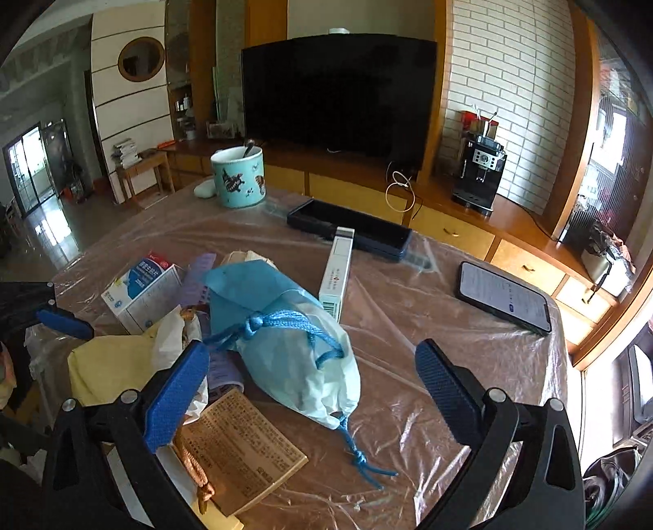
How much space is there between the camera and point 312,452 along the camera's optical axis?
13.9 centimetres

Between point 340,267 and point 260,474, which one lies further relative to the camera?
point 340,267

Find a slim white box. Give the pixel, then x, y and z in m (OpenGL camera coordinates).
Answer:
(336, 281), at (0.017, -0.005, -0.189)

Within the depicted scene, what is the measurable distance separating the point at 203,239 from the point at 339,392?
27.1cm

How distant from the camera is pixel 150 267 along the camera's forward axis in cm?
20.5

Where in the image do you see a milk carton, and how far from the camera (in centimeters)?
[143,294], 18.5 centimeters

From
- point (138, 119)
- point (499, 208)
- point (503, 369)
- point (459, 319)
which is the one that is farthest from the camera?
point (138, 119)

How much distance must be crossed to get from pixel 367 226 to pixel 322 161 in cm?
125.2

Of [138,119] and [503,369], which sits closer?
[503,369]

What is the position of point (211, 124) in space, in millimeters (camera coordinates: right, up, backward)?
(-884, 1289, -1763)

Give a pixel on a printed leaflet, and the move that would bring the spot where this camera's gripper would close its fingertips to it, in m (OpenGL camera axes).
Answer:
(244, 448), offset (-0.037, -0.053, 0.026)

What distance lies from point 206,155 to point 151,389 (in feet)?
6.749

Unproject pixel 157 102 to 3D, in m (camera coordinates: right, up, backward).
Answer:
(-1.658, 1.823, -1.806)

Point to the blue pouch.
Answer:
[285,326]

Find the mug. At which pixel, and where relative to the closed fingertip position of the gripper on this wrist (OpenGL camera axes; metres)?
(239,175), offset (-0.110, 0.181, -0.207)

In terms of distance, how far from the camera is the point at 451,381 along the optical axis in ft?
0.245

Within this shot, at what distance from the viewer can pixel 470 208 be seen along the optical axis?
1.010 m

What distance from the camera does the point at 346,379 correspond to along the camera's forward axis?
12.0 centimetres

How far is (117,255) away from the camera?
29.1 centimetres

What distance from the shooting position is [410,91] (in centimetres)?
90.9

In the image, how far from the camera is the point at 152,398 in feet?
0.207

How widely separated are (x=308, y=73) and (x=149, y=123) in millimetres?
1924
